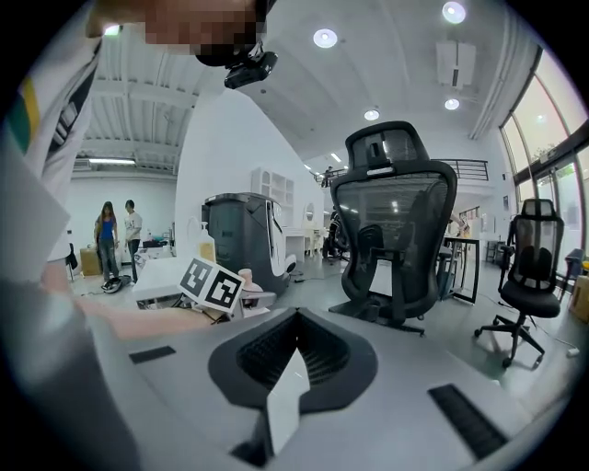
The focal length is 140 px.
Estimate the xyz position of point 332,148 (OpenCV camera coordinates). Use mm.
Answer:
(1606, -4038, 5430)

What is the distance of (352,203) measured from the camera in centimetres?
59.6

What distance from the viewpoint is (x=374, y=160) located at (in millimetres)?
406

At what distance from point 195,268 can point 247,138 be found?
110.74 inches

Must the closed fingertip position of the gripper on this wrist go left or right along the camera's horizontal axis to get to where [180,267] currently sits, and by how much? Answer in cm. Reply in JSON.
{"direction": "left", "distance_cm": 74.9}

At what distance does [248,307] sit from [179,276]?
630 mm

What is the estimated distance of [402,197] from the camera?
1.398ft

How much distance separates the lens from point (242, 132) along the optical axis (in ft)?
6.669

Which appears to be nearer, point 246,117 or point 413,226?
point 413,226

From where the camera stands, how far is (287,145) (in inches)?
122.81

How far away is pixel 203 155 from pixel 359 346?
1.899 metres

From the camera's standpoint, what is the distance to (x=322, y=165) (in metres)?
6.329

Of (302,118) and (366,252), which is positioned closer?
(366,252)

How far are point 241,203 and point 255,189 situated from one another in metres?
1.570

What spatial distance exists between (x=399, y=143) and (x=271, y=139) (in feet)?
10.163

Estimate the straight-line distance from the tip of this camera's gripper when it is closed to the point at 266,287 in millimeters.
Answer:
1262

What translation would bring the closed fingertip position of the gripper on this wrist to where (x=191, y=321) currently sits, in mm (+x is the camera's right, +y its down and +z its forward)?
(-160, 78, 64)

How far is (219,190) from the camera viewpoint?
184.8 cm

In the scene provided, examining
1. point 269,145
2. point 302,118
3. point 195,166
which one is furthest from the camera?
point 302,118

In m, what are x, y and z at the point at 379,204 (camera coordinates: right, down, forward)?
(0.337, -0.141, 0.507)

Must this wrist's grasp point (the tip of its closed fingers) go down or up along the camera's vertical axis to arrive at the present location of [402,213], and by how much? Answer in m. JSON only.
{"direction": "up", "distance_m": 0.151}

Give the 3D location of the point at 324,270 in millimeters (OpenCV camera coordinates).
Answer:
(523, 594, 2544)

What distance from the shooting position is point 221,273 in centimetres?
19.4

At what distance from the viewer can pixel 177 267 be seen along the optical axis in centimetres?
73.0

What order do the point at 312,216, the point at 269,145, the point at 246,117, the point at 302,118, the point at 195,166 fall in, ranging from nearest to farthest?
the point at 195,166 → the point at 246,117 → the point at 269,145 → the point at 312,216 → the point at 302,118

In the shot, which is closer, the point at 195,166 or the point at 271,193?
the point at 195,166

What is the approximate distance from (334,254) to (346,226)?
2.800 metres
